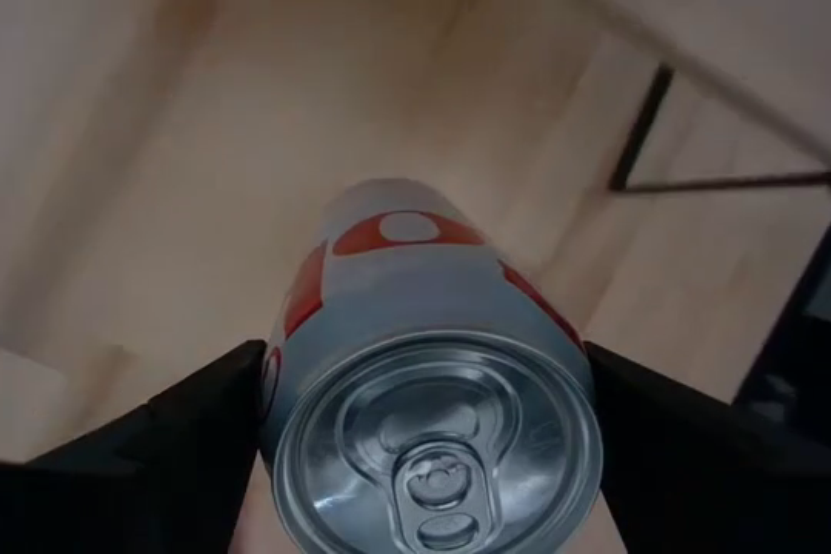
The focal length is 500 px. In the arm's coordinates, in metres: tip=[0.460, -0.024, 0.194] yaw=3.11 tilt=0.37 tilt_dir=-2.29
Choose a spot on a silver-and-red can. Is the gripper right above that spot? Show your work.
Silver-and-red can: pixel (434, 416)
Going straight down, the gripper lands at: (418, 368)
Gap right in the image ≈ -0.005 m, ignoring height (the point only appears right of the landing spot because of the viewpoint)
Gap up in the image ≈ -0.003 m
Image right, in the arm's axes = (cos(yaw), sin(yaw)) = (cos(3.11), sin(3.11)) = (-1.000, 0.032)
Image up, in the arm's axes = (-sin(yaw), cos(yaw)) = (-0.032, -1.000)
Move = gap right * image right + gap up * image up = -0.005 * (-1.000, 0.032) + (-0.003) * (-0.032, -1.000) = (0.005, 0.003) m
Goal = tip + move = (0.460, -0.024) + (0.005, 0.003) = (0.465, -0.021) m
Length of the move = sqrt(0.005^2 + 0.003^2) = 0.006 m
Lined up (within 0.02 m)? 0.006 < 0.02, so yes
